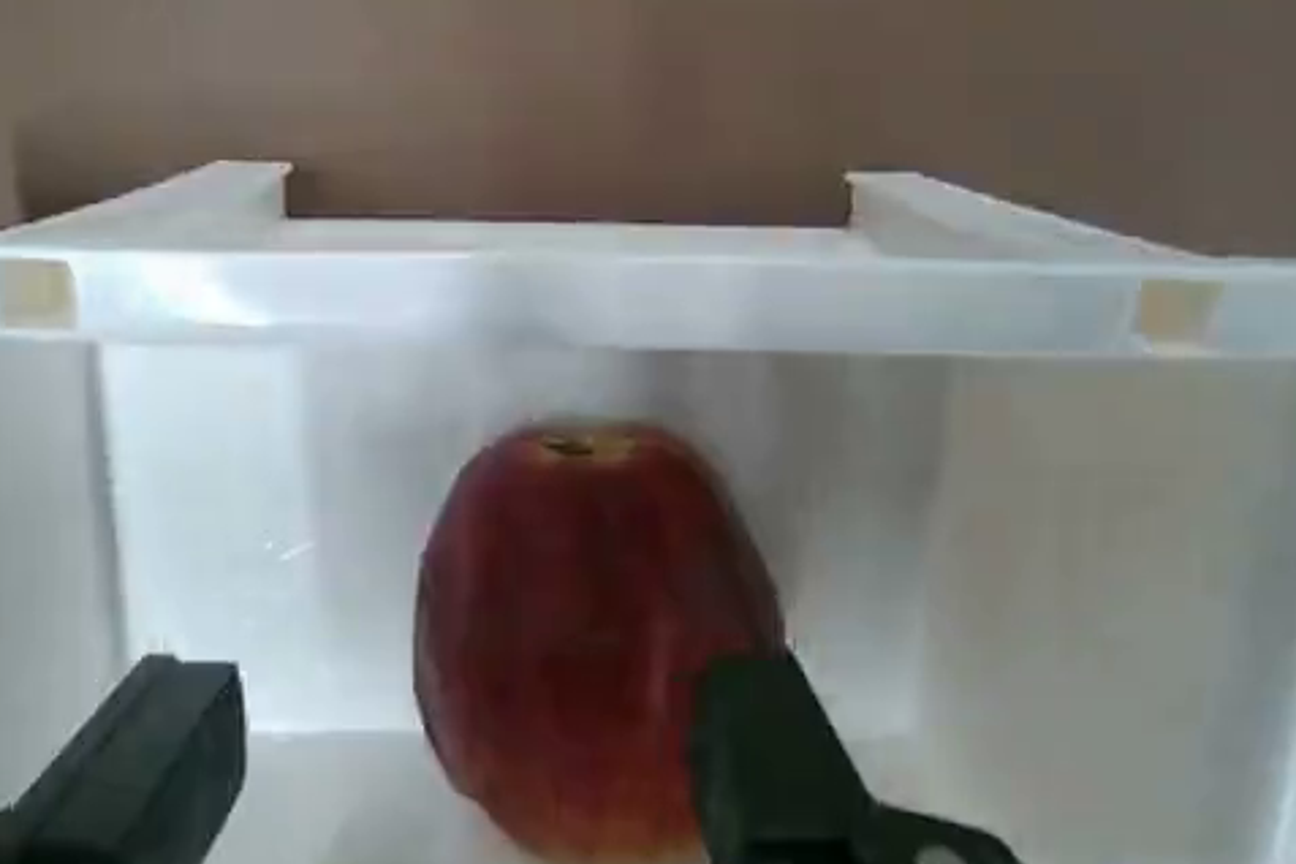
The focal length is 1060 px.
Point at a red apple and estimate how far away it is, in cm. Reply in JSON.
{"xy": [590, 571], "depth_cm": 19.3}
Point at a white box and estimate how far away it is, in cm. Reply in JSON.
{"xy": [1066, 476], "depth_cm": 19.7}
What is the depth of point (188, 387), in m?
0.238
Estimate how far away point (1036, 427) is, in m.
0.208
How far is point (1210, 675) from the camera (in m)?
0.157
